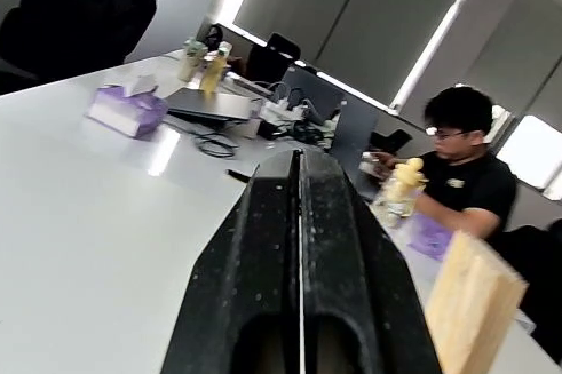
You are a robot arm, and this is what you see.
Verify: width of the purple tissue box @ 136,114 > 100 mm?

no

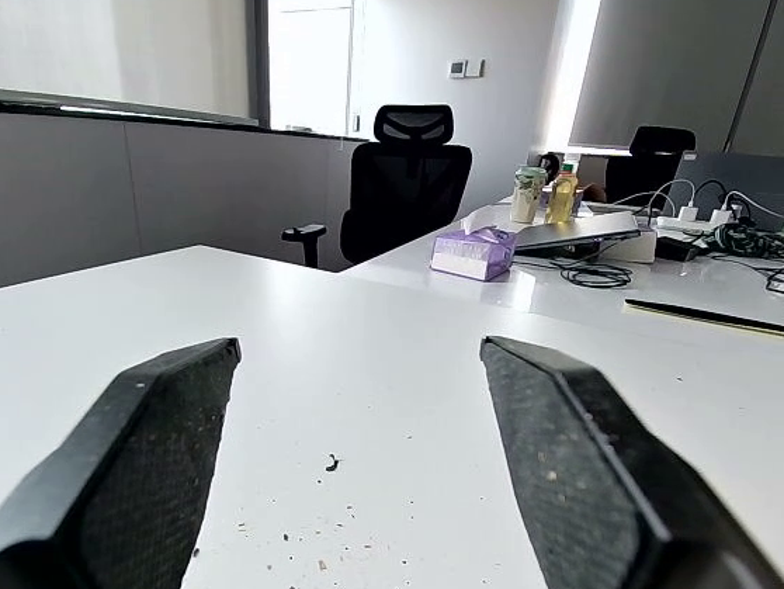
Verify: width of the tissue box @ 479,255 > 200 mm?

no

